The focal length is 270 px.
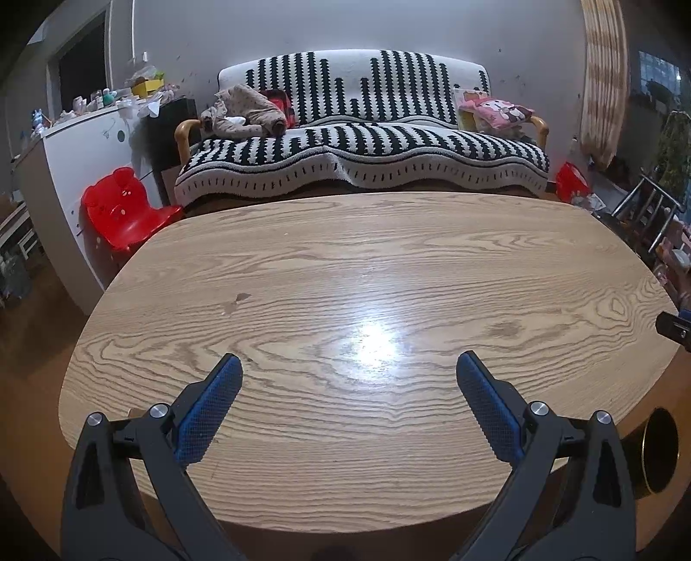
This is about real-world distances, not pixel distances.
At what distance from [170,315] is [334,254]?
0.807ft

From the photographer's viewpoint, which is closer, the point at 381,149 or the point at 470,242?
the point at 470,242

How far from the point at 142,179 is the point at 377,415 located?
5.338 ft

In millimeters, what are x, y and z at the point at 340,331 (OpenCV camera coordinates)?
(-6, 55, 274)

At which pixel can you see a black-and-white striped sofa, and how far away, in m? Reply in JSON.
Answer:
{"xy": [363, 147], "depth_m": 0.876}

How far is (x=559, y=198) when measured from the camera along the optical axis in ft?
5.611

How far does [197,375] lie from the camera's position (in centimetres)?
23.0

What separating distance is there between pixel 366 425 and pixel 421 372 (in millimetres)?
72

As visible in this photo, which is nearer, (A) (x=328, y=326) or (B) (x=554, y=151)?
(A) (x=328, y=326)

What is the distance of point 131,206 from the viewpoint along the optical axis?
864 millimetres

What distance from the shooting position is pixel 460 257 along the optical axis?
1.189 feet

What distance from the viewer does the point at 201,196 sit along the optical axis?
35.38 inches

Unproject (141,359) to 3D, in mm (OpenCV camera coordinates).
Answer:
(-247, 97, 239)

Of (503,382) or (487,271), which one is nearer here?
(503,382)

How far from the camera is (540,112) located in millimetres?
1341

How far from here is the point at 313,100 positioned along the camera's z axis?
1.166 meters

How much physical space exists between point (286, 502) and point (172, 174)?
1673 mm

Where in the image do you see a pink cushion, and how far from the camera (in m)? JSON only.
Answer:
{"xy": [497, 112], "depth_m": 0.959}

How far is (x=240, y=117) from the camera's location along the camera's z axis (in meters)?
1.006

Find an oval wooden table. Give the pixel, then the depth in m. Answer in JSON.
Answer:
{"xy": [346, 268], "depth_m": 0.352}

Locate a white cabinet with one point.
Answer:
[82,164]
